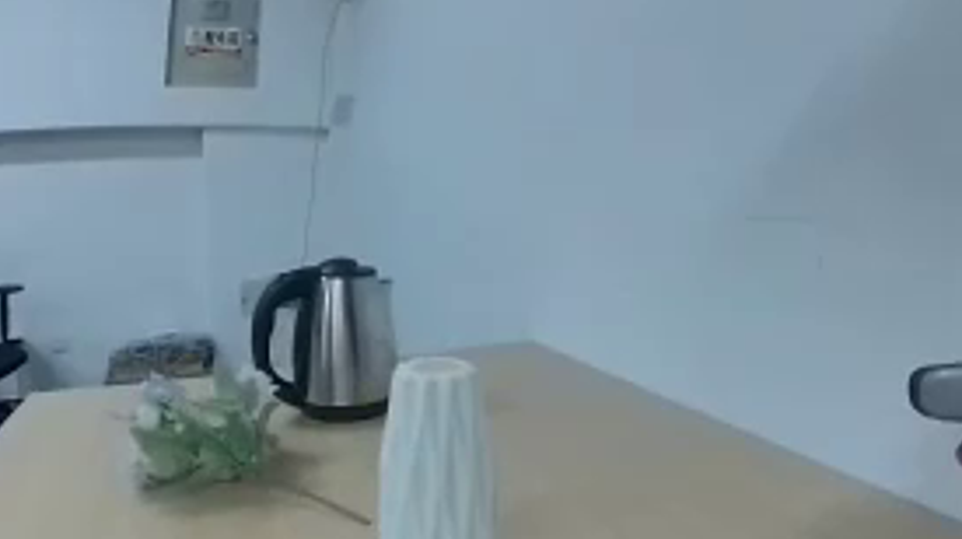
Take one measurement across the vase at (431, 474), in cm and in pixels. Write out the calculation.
Actual size ≈ 6.2 cm
Endpoints: (379, 474), (491, 474)
Size in pixels = 491 - 379 = 112 px
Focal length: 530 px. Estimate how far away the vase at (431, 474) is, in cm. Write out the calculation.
Depth = focal length × actual size / size in pixels = 530 × 6.2 / 112 = 29.3 cm
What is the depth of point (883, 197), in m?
0.524
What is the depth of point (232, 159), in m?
2.391
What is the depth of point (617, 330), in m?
0.939
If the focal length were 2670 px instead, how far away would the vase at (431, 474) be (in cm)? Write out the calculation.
Depth = focal length × actual size / size in pixels = 2670 × 6.2 / 112 = 147.8 cm
